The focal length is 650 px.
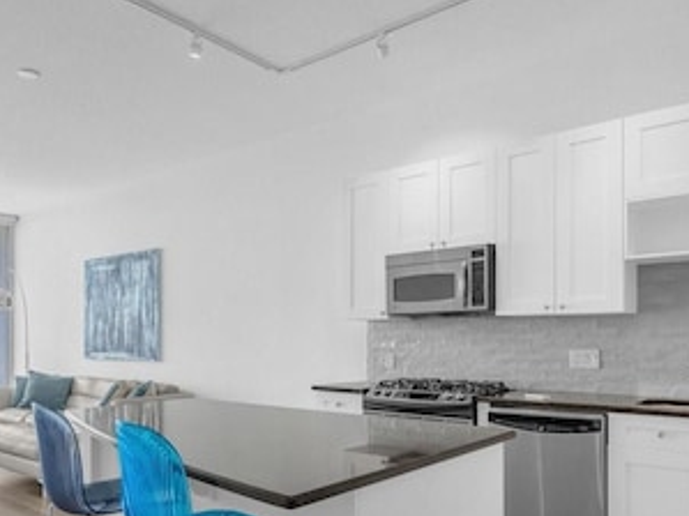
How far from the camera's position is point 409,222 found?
4.34 m

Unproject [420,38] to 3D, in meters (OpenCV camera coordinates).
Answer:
(0.40, -1.19, 3.84)

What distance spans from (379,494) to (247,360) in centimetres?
394

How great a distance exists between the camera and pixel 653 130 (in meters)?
3.50

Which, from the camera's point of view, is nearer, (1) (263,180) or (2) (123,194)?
(1) (263,180)

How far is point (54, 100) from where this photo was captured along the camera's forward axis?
14.9 feet

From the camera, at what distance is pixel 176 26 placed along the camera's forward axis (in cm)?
358

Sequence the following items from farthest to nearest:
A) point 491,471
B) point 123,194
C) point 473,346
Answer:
point 123,194, point 473,346, point 491,471

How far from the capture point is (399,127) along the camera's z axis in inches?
188

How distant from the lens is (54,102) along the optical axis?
15.0ft

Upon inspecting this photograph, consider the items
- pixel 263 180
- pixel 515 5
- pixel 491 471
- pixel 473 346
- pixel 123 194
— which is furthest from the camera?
pixel 123 194

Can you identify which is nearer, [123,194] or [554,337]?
[554,337]

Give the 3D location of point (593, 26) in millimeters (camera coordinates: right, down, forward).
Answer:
(1310, -1210, 3794)

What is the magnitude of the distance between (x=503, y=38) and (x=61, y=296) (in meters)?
6.01

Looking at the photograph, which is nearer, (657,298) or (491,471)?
(491,471)

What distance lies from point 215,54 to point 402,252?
5.47ft

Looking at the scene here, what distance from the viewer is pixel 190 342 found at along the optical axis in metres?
6.05

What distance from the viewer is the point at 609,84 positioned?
3.93 m

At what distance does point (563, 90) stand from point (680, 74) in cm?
61

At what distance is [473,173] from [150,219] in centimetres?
372

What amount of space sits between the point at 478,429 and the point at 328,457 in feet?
2.31

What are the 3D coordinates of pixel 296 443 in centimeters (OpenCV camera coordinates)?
(-15, 58, 197)

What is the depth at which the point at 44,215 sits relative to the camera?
26.5ft
